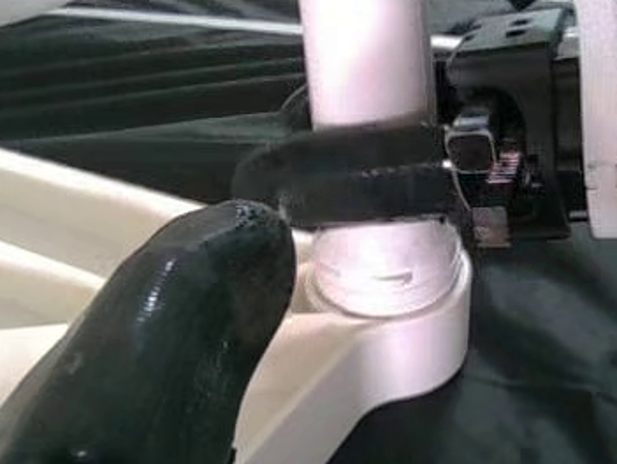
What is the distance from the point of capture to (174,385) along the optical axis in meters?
0.067

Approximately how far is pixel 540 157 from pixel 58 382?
139mm

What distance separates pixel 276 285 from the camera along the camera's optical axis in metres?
0.099

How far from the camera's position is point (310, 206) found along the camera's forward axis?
7.80 inches

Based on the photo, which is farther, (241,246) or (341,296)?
(341,296)

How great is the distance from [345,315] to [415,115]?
0.074 meters

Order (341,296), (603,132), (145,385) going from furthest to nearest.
(341,296)
(603,132)
(145,385)

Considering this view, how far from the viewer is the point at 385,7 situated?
0.172 metres

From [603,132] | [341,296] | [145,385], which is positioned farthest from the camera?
[341,296]

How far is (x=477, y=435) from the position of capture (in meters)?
0.232

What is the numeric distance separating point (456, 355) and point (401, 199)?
0.281ft

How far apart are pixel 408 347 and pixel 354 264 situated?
0.121 ft

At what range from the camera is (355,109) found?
184 mm

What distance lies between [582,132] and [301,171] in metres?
0.074

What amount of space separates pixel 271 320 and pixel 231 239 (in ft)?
0.061

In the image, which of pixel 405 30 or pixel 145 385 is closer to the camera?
pixel 145 385

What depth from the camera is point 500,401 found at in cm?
24.2

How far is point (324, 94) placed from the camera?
0.189 meters

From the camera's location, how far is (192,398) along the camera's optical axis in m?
0.071

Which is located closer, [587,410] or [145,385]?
[145,385]

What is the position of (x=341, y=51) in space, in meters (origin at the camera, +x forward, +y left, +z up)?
(0.179, -0.009, 0.045)

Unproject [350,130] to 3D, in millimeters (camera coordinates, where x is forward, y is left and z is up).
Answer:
(183, -11, 26)

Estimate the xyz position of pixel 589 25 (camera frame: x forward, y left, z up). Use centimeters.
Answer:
(15.0, -6.2, 4.6)
